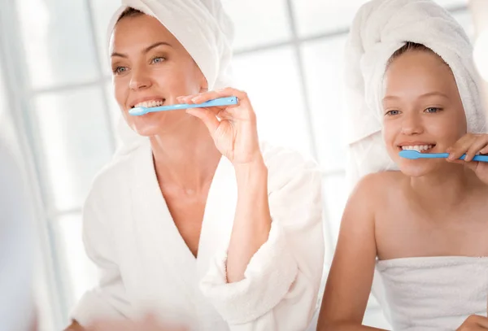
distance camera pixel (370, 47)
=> 1.31 m
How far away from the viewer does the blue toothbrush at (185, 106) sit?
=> 1.27 m
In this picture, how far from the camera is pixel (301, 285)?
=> 1.27 m
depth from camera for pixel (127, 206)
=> 1.42 m
